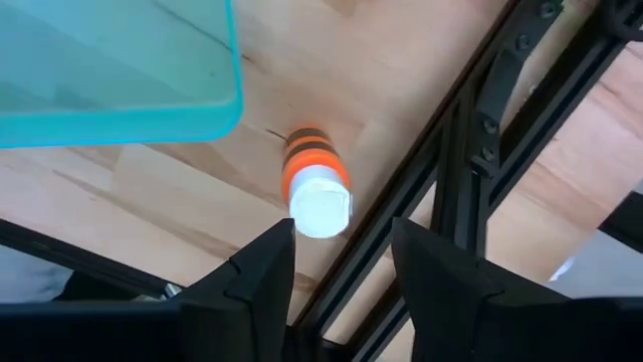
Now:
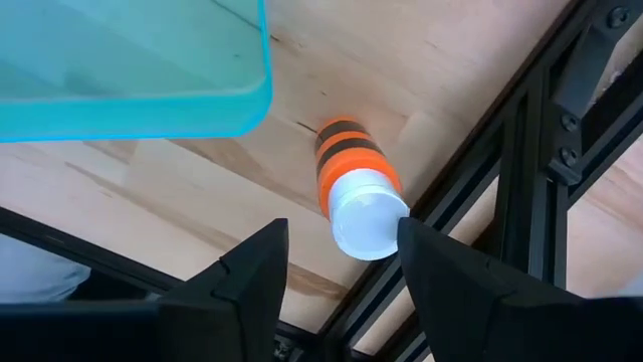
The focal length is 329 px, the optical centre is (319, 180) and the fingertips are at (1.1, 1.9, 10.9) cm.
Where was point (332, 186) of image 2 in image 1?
[291, 180]
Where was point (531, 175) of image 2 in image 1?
[459, 169]
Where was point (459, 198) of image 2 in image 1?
[410, 193]
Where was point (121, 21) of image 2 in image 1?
[108, 43]
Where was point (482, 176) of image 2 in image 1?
[428, 173]
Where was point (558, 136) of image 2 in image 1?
[480, 137]
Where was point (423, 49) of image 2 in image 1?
[374, 67]
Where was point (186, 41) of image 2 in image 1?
[167, 61]
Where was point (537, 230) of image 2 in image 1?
[462, 214]
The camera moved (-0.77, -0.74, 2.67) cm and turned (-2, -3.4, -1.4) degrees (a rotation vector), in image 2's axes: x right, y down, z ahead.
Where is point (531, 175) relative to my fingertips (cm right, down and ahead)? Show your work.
In image 1: (459, 169)
Lens distortion: small
Without the rotation = (459, 169) rotated by (2, 3.4, 1.4) degrees = (483, 161)
Parallax in x = 483 - 531 = -48 px
Pixels from centre = 483 - 319 = 164 px
Depth = (focal length · move right - pixels from centre · move ahead) / parallax = (329 · (-0.77) - 164 · 2.67) / (-48) = (-253.33 - 437.88) / (-48) = -691.21 / (-48) = 14.4 cm
Right of the camera = (x - centre x) · depth / focal length = (531 - 319) · 14.4 / 329 = 9.3 cm
Down from the camera = (y - centre y) · depth / focal length = (175 - 180) · 14.4 / 329 = -0.2 cm
From the fingertips = (right, down, depth) - fingertips = (9.3, -0.2, 14.4) - (1.1, 1.9, 10.9) = (8.2, -2.1, 3.5) cm
Between the fingers? no
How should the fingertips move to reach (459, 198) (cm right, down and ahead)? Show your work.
In image 1: (410, 193)
Lens distortion: small
Without the rotation = (410, 193) rotated by (2, 3.4, 1.4) degrees = (431, 184)
Parallax in x = 431 - 459 = -28 px
Pixels from centre = 431 - 319 = 112 px
Depth = (focal length · move right - pixels from centre · move ahead) / parallax = (329 · (-0.77) - 112 · 2.67) / (-28) = (-253.33 - 299.04) / (-28) = -552.37 / (-28) = 19.7 cm
Right of the camera = (x - centre x) · depth / focal length = (459 - 319) · 19.7 / 329 = 8.4 cm
Down from the camera = (y - centre y) · depth / focal length = (198 - 180) · 19.7 / 329 = 1.1 cm
From the fingertips = (right, down, depth) - fingertips = (8.4, 1.1, 19.7) - (1.1, 1.9, 10.9) = (7.3, -0.8, 8.8) cm
Between the fingers? no
